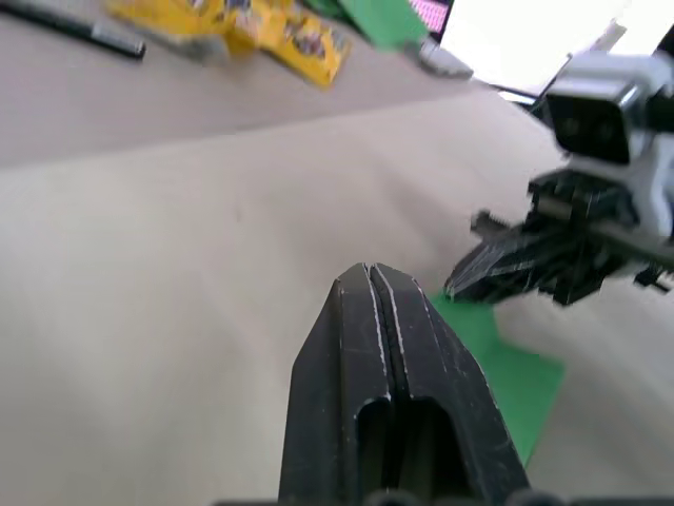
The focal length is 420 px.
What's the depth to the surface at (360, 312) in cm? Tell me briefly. Depth: 7.0 centimeters.
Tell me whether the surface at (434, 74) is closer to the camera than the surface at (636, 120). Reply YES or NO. NO
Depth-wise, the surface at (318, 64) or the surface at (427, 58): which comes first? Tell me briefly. The surface at (318, 64) is nearer.
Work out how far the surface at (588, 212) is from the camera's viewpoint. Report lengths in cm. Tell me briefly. About 19.6 centimeters.
